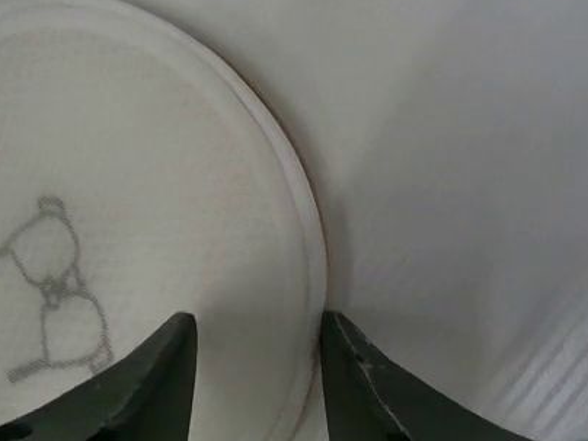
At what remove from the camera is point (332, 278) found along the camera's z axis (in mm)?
149

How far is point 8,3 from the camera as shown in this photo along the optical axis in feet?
0.542

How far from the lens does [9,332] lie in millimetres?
160

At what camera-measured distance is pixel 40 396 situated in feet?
0.518

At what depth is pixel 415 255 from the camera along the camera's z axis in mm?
143

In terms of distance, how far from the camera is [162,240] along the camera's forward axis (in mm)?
150

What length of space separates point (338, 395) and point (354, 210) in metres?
0.050

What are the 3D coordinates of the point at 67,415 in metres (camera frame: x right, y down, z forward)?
(-0.032, 0.028, 0.079)

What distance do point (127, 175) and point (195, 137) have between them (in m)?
0.022

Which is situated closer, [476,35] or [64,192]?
[476,35]

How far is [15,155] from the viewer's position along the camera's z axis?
0.521ft

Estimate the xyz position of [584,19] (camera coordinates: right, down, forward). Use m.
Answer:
(0.064, -0.044, 0.130)

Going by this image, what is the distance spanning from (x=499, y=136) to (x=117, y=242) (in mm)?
101

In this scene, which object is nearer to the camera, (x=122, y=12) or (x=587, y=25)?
(x=587, y=25)

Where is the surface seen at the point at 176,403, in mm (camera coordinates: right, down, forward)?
(-23, 36, 111)

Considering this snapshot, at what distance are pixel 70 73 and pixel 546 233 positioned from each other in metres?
0.128

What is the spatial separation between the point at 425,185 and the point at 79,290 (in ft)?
0.320

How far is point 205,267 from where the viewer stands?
0.147m

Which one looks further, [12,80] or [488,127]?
[12,80]

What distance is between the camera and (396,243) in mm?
144

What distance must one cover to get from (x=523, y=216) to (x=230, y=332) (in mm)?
77
